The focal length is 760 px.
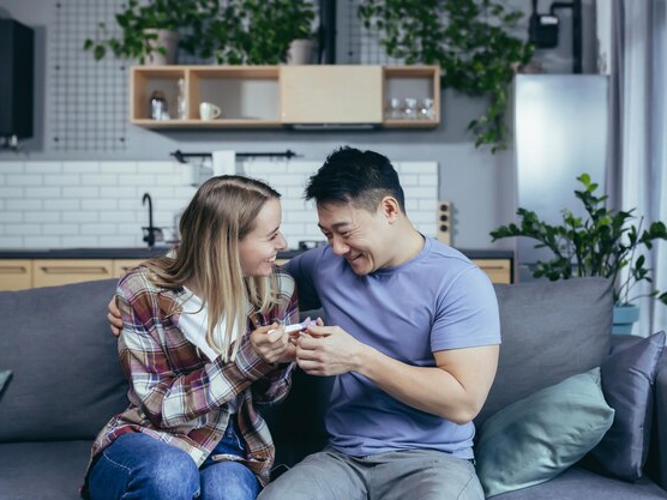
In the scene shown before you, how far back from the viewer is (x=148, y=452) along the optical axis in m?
1.63

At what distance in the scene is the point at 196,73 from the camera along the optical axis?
15.7 feet

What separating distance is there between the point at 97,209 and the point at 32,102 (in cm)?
84

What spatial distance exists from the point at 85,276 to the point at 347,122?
1.78 m

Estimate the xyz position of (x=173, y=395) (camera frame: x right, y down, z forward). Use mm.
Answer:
(-363, 329, 1723)

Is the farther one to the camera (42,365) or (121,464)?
(42,365)

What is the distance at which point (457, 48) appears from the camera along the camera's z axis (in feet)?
16.3

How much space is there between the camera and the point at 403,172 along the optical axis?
16.3 feet

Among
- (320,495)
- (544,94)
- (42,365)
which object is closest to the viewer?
(320,495)

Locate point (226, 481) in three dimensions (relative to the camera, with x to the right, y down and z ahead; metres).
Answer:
(-0.24, 0.51, 1.67)

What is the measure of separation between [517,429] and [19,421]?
1307 mm

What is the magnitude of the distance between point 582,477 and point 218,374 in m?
0.90

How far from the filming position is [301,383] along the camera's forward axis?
2.08 meters

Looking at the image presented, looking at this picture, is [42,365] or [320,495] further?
[42,365]

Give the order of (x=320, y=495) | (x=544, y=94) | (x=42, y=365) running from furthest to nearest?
(x=544, y=94)
(x=42, y=365)
(x=320, y=495)

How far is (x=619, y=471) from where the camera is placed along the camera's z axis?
5.85 feet

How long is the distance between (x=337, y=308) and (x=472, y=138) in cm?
339

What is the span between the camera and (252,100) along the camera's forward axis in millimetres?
5031

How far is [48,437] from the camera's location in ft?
6.81

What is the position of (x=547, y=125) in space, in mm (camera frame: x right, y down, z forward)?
(1224, -713, 4313)

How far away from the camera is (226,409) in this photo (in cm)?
178

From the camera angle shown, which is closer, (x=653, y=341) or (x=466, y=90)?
(x=653, y=341)

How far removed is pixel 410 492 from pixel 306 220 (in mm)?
3468
